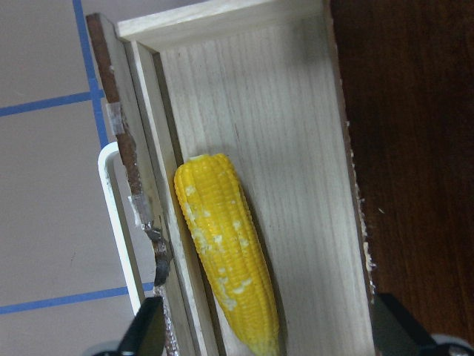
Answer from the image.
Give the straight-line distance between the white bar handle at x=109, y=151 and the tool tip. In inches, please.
6.8
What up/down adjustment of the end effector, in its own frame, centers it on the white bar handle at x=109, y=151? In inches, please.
up: 2.6
